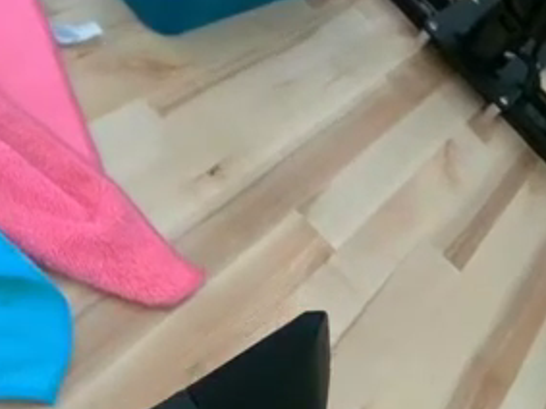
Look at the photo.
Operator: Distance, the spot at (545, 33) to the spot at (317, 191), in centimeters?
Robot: approx. 28.7 cm
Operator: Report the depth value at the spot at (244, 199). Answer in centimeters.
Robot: approx. 46.5 cm
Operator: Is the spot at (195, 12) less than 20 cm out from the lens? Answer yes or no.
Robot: no
